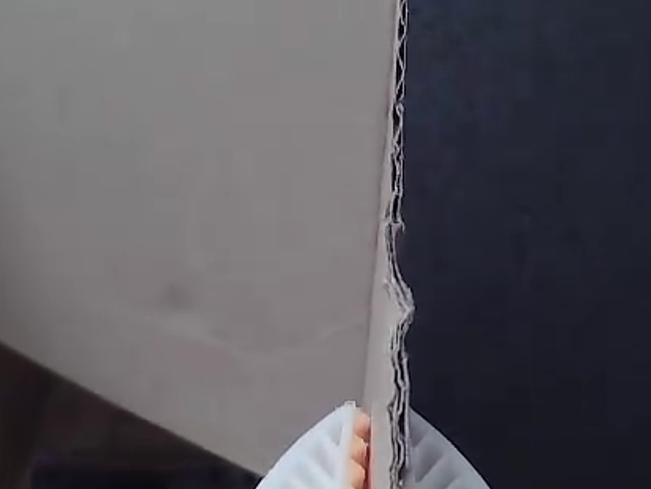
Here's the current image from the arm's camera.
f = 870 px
Of the point at (x=642, y=467) and the point at (x=7, y=387), the one sitting further away is the point at (x=7, y=387).
The point at (x=90, y=450) appears at a camera distance of 31.3 cm.
The point at (x=507, y=29) is at a depth of 32.1 cm.
The distance between the camera and the point at (x=502, y=32) comes out to 32.1 cm.
The distance from the point at (x=7, y=387) to the point at (x=642, y=467) is 23.5 cm.
